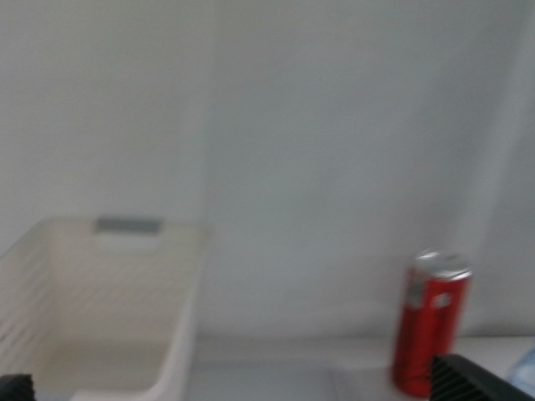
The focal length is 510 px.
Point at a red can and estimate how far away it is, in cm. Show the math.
Location: (440, 271)
Opposite edges: (401, 315), (453, 330)
Span in the image = √((453 - 401)² + (330 - 315)²) = 54 px
Physical span ≈ 5.0 cm
Distance from the camera = focal length · physical span / span in the image = 510 · 5.0 / 54 = 47.2 cm
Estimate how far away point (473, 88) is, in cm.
48.7
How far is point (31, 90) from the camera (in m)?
0.49
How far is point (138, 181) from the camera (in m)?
0.53
